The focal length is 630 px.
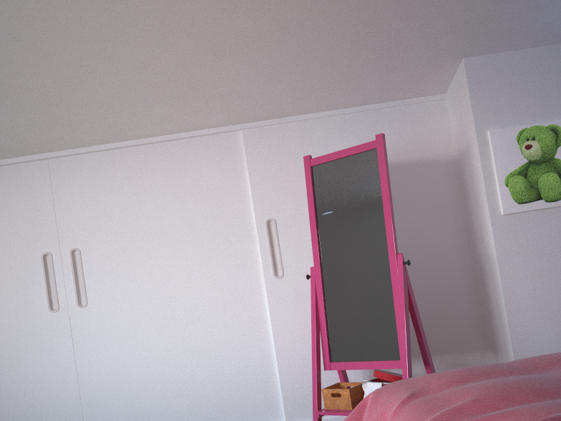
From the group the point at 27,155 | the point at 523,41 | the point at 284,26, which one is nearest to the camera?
the point at 284,26

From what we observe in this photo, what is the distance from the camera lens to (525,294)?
326cm

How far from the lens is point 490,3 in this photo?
2.96 metres

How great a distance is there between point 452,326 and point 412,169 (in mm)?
921

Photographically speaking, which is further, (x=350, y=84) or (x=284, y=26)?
(x=350, y=84)

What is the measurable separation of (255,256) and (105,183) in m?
0.96

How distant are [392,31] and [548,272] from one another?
4.75ft

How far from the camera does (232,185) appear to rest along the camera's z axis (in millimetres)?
3657

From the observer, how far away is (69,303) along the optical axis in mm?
3551

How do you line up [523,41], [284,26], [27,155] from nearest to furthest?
[284,26] → [523,41] → [27,155]

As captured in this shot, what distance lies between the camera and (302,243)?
3.61m

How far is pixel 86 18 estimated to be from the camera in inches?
102

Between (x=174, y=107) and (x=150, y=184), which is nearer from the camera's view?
(x=174, y=107)

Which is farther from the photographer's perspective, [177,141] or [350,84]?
[177,141]

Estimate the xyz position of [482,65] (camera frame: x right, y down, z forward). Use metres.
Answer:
(1.05, -0.75, 3.38)

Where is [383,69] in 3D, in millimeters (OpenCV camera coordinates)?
(534, -729, 3349)

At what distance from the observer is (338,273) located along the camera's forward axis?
3.25 m

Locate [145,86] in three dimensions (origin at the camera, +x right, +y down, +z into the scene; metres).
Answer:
(-0.66, -0.60, 3.13)

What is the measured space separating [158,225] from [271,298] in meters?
0.77

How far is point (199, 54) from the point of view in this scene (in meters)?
2.95

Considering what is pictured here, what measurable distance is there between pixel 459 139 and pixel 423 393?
1.96m

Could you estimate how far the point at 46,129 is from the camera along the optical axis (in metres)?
3.36

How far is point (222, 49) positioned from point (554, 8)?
157 cm
